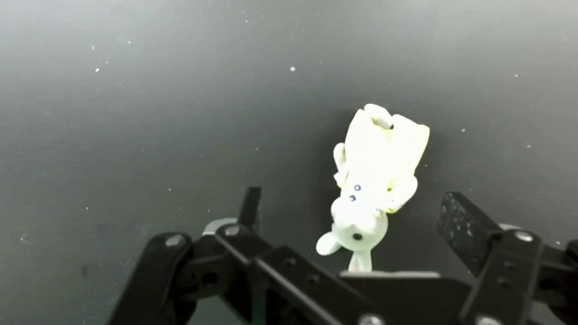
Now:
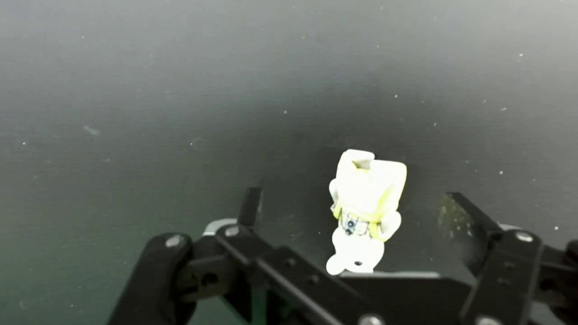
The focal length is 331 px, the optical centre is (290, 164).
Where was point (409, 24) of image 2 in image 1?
[161, 131]
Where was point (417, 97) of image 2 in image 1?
[186, 188]
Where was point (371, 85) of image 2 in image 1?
[147, 182]
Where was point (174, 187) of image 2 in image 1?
[16, 277]
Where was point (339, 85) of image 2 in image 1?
[122, 184]
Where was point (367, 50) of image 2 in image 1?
[136, 154]
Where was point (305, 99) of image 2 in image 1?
[100, 196]
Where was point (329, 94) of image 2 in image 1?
[117, 191]
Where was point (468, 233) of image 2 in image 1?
on the gripper
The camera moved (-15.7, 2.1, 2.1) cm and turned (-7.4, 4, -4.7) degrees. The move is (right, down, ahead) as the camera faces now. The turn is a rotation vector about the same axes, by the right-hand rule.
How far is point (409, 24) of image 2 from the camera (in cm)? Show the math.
Match in image 1: (161, 131)
Lens distortion: small
Without the rotation = (161, 131) rotated by (7.4, -4, 4.7) degrees = (135, 73)
Shift in x = 135 - 409 = -274 px
Pixels from centre = 135 - 290 = -155 px
Depth = (focal length × move right - pixels from centre × move ahead) / shift = (331 × (-15.7) - (-155) × 2.1) / (-274) = (-5196.7 - (-325.5)) / (-274) = -4871.2 / (-274) = 17.8 cm
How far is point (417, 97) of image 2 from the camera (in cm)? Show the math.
Match in image 1: (186, 188)
Lens distortion: small
Without the rotation = (186, 188) rotated by (7.4, -4, 4.7) degrees = (160, 135)
Shift in x = 160 - 417 = -257 px
Pixels from centre = 160 - 290 = -130 px
Depth = (focal length × move right - pixels from centre × move ahead) / shift = (331 × (-15.7) - (-130) × 2.1) / (-257) = (-5196.7 - (-273)) / (-257) = -4923.7 / (-257) = 19.2 cm
